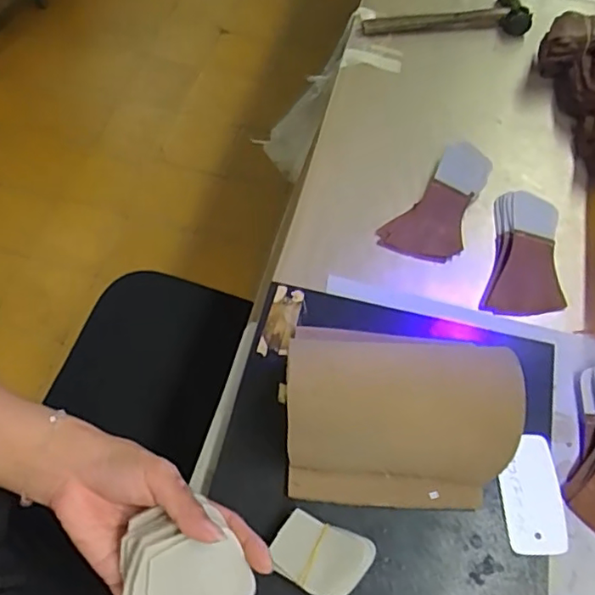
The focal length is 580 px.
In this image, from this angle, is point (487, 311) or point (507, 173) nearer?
point (487, 311)

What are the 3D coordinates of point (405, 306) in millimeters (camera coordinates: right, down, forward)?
(117, 10, 628)

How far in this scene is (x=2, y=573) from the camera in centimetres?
33.8

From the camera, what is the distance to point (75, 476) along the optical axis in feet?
1.222

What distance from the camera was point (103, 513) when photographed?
376 millimetres

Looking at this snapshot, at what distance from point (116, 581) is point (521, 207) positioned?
0.572 meters

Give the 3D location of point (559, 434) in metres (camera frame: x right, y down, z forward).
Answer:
(0.261, 0.136, 0.580)

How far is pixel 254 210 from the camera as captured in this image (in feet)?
4.982

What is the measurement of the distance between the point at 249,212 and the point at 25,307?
0.651 meters

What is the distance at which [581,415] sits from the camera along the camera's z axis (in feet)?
1.918

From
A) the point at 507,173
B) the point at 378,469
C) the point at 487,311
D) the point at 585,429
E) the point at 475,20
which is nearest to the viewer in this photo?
the point at 378,469

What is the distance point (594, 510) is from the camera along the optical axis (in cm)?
54.2

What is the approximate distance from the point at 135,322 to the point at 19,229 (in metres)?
0.803

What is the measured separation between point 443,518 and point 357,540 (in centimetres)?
8.6

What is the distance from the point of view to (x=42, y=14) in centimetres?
190.6

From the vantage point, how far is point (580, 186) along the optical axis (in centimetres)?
72.5

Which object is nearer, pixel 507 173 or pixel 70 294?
pixel 507 173

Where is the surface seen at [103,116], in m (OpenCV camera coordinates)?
(-0.623, -0.579, 1.835)

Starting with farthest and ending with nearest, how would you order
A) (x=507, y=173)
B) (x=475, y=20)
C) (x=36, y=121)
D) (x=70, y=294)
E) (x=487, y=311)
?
(x=36, y=121) > (x=70, y=294) > (x=475, y=20) > (x=507, y=173) > (x=487, y=311)

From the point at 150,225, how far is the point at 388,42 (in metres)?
0.934

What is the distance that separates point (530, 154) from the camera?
746 mm

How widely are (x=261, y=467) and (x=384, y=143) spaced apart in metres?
0.439

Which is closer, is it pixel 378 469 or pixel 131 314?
pixel 378 469
